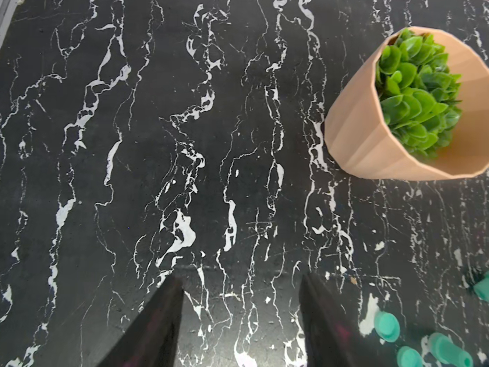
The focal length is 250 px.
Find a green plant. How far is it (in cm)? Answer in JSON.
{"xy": [417, 84], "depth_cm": 20.6}
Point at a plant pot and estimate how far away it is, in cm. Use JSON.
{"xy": [365, 148], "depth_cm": 23.2}
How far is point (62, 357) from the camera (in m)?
0.227
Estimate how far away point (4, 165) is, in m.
0.255
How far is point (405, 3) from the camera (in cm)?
40.3
